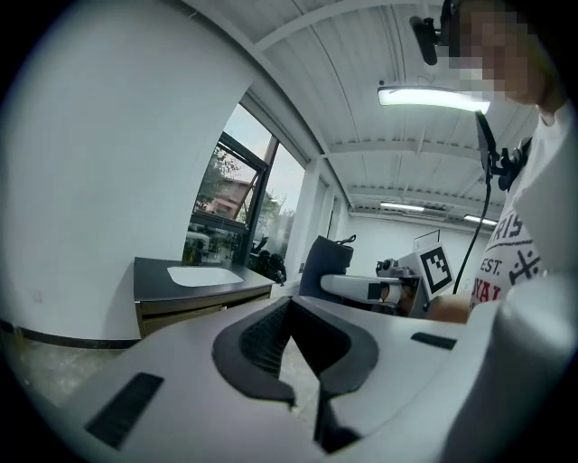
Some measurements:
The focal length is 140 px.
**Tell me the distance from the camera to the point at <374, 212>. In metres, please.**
3.99 meters

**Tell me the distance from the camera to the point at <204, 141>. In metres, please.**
0.84 meters

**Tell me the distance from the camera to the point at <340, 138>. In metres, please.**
2.03 meters

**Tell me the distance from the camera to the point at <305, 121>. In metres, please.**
1.65 meters

